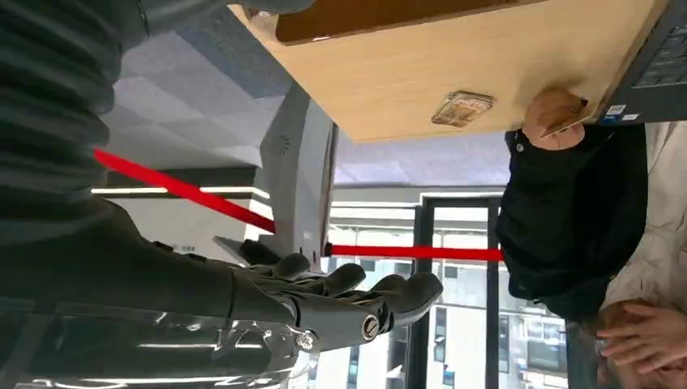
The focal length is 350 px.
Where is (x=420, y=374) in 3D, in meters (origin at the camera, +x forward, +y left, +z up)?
(3.465, -0.761, -1.769)

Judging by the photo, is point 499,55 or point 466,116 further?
point 466,116

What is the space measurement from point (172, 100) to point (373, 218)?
2.62 meters

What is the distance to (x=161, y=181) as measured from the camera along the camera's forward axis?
36.52 inches

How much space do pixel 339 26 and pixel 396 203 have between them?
3.67 m

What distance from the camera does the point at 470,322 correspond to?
3.52 metres

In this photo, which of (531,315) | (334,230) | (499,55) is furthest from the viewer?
(334,230)

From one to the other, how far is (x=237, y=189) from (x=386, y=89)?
338.4 centimetres

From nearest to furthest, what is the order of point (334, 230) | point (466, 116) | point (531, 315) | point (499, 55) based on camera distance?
point (499, 55) < point (466, 116) < point (531, 315) < point (334, 230)

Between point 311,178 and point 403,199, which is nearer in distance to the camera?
point 311,178

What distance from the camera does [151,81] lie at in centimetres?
213.5

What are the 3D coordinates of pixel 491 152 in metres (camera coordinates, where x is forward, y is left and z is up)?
(2.576, -1.084, 0.327)

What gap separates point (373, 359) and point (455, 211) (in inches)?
73.62

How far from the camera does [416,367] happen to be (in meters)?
3.49

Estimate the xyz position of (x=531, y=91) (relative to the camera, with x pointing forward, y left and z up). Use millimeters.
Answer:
(468, -251, 143)

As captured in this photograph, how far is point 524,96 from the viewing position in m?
0.48

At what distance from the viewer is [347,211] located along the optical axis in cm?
437.5

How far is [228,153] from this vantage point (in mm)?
3325

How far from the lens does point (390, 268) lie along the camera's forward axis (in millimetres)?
4127

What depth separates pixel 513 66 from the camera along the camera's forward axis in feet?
1.39

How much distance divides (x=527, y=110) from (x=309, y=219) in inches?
40.69

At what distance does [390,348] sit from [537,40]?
154.31 inches

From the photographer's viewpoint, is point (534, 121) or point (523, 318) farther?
point (523, 318)
